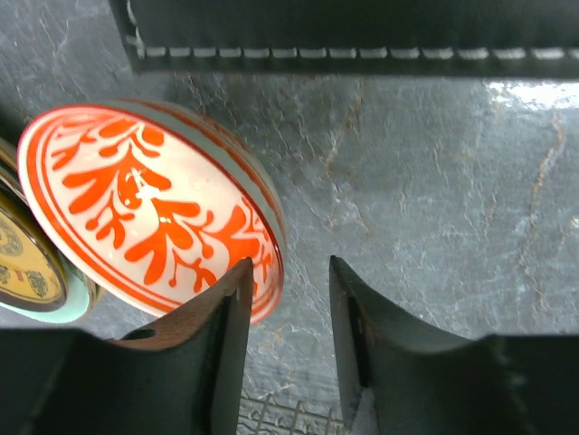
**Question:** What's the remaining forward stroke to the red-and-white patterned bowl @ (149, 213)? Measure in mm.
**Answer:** 40mm

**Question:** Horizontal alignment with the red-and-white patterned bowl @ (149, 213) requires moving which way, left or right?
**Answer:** left

